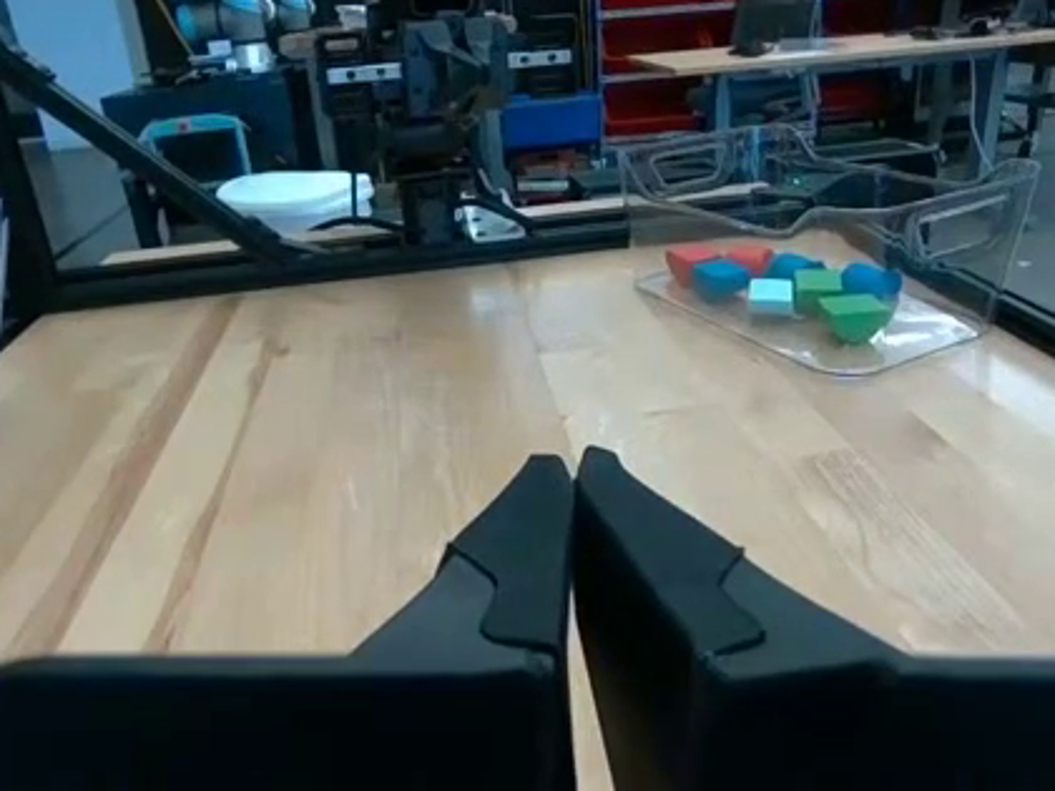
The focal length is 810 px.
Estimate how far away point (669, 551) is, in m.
0.075
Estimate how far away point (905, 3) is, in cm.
399.4
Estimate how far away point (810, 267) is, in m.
0.601
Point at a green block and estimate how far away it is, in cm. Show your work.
Position in the image: (857, 315)
Edge pixels: (827, 318), (890, 318)
Size in pixels = 890 − 827 = 63 px
True size ≈ 4.0 cm
Distance = focal length × true size ÷ size in pixels = 810 × 4.0 ÷ 63 = 51.4 cm
